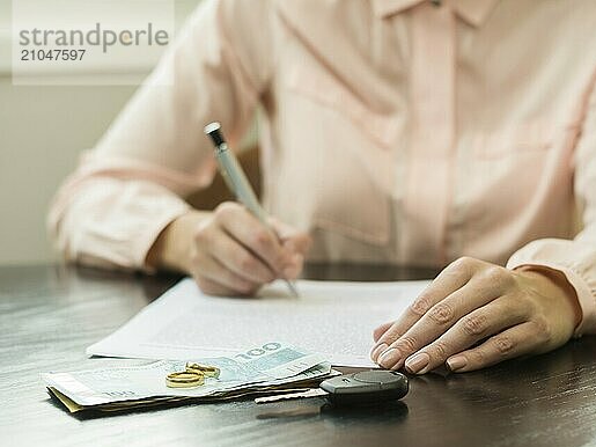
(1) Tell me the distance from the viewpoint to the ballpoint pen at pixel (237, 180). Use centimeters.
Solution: 121.7
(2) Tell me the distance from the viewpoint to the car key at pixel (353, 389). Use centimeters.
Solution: 88.2
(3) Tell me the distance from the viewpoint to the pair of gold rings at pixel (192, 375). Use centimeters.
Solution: 91.4
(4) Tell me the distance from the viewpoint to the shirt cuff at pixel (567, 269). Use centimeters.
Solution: 109.5
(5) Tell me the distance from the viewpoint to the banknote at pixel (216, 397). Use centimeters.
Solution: 89.6
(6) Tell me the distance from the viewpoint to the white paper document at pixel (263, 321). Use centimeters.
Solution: 110.2
